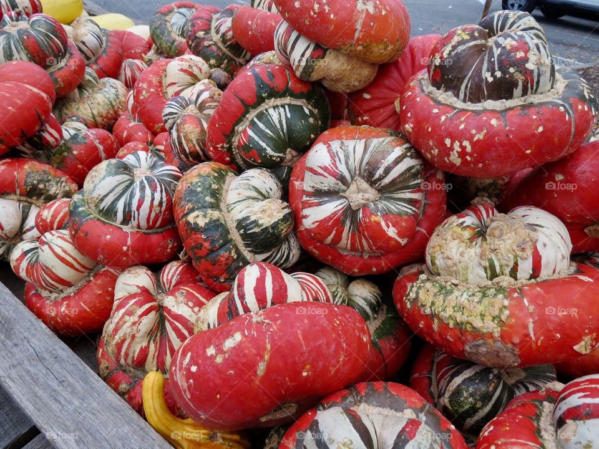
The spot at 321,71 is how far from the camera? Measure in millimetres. 808
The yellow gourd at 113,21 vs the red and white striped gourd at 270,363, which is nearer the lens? red and white striped gourd
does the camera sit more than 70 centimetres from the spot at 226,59 Yes.
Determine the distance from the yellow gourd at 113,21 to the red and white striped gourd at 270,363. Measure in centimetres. 142.1
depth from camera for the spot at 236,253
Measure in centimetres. 79.0
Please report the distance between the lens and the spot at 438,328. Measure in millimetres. 702
